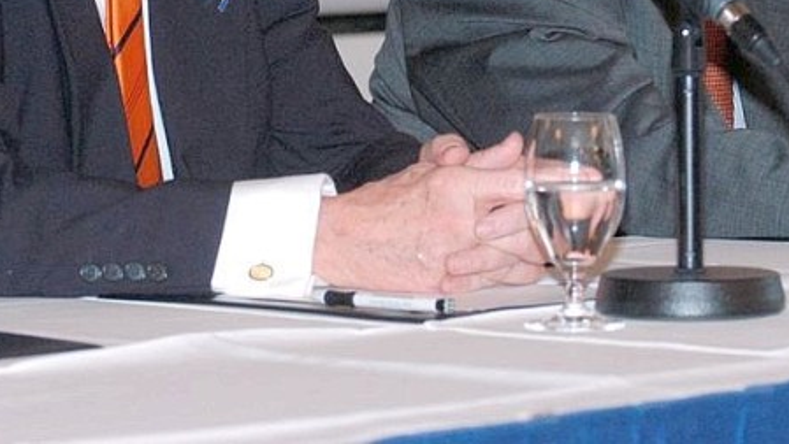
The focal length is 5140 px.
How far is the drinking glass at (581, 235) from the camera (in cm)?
345.0
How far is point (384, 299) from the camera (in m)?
3.583
